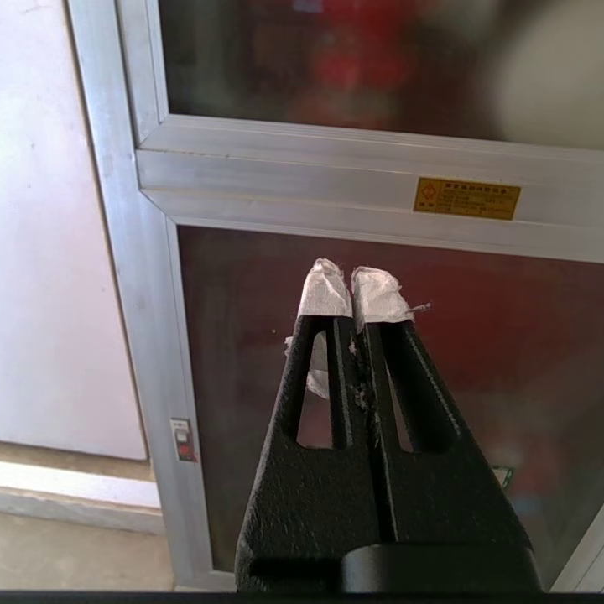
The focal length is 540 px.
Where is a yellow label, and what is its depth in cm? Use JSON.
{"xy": [486, 200], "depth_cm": 50.5}
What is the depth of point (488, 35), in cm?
43.9
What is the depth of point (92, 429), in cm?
113.0
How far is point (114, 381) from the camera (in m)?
1.030
